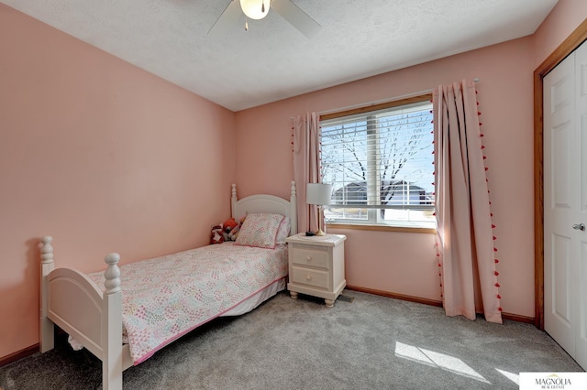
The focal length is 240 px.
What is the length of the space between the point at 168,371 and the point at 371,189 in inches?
95.7

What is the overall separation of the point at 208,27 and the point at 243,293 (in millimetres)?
2269

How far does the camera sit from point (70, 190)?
6.39ft

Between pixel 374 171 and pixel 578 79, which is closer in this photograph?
pixel 578 79

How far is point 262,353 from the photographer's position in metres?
1.71

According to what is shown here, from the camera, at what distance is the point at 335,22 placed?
183cm

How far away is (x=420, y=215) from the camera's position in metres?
2.51

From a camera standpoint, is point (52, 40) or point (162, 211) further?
point (162, 211)

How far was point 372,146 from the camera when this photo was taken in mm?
2740

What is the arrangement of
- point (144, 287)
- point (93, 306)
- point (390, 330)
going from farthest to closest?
1. point (390, 330)
2. point (144, 287)
3. point (93, 306)

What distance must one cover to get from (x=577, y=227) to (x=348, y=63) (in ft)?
7.22

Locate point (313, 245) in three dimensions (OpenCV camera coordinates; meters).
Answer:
(0.21, 0.54, 2.53)

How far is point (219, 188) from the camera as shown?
11.3 ft

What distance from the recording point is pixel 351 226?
2816 millimetres

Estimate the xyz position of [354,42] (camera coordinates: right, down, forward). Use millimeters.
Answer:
(534, -1337, 2072)

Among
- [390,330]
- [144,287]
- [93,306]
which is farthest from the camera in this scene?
[390,330]

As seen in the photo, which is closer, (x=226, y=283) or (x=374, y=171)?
(x=226, y=283)

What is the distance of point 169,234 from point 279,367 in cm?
190

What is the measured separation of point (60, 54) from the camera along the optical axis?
1.91 meters

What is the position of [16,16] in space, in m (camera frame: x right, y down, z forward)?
(-1.98, -1.28, 1.70)

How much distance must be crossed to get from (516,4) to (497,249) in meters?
1.91

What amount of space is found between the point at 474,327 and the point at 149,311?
250 cm

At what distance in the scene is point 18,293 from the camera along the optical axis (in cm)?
171
